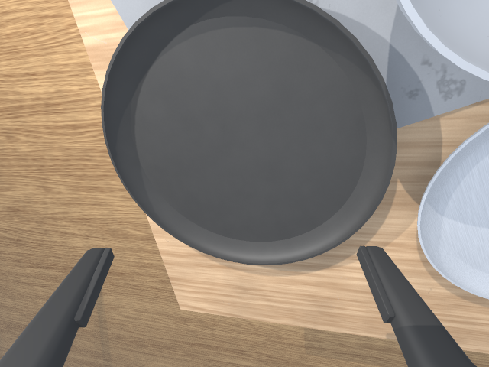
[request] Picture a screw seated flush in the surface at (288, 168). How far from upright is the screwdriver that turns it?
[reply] 0 degrees
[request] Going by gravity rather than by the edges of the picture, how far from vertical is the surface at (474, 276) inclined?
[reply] 65 degrees
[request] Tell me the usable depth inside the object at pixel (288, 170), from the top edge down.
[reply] 14 mm
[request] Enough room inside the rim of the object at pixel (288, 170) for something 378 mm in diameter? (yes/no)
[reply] No
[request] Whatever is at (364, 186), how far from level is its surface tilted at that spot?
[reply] 28 degrees
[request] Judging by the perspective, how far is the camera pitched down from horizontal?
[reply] 55 degrees
